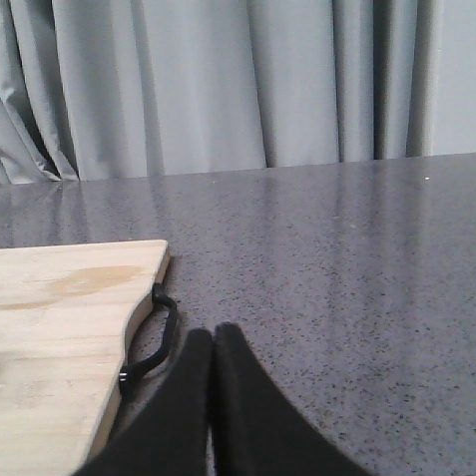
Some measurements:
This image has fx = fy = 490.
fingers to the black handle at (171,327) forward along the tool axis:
17.3 cm.
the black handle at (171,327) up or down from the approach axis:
Down.
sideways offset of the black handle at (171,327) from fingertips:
Left: 2.8 cm.
